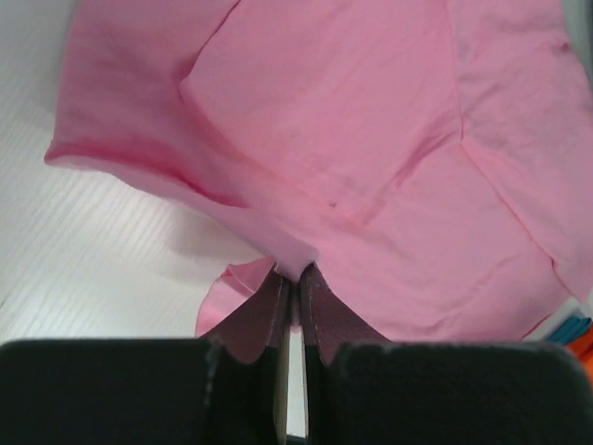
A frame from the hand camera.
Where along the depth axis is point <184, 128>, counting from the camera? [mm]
Roughly 242 mm
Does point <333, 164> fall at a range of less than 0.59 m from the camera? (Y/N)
Y
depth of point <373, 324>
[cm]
Roughly 40.1 cm
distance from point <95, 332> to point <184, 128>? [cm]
Roughly 15.8 cm
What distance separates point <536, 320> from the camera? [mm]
Roughly 528 mm
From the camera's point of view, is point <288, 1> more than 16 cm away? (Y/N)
Y
